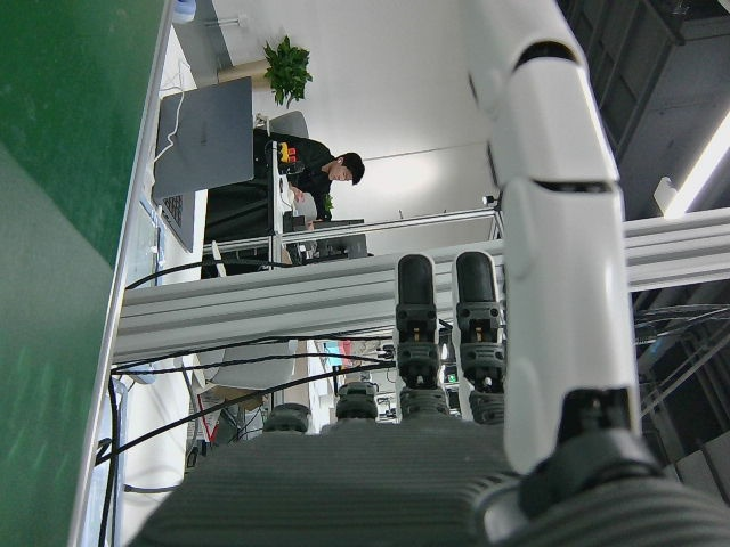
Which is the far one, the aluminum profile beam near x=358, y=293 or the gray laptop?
gray laptop

